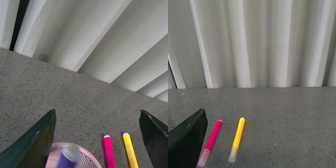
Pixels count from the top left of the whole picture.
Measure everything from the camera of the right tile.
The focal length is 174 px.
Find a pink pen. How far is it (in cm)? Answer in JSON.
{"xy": [211, 140], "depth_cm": 42.6}
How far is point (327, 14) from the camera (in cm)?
51.1
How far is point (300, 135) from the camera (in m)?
0.448
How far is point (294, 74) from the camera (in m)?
0.676
